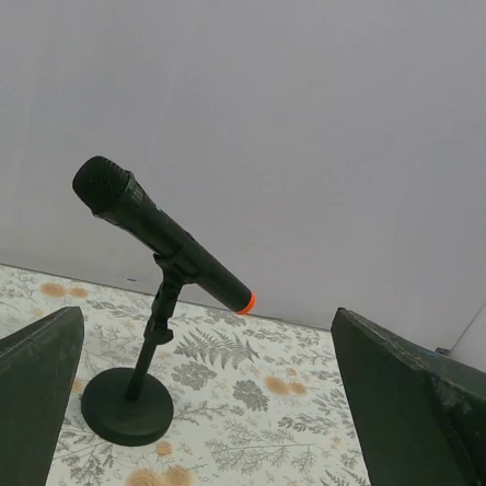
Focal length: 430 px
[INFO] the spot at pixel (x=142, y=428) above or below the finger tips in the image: Below.
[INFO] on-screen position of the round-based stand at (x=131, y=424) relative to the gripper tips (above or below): Below.
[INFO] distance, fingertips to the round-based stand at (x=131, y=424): 398 mm.
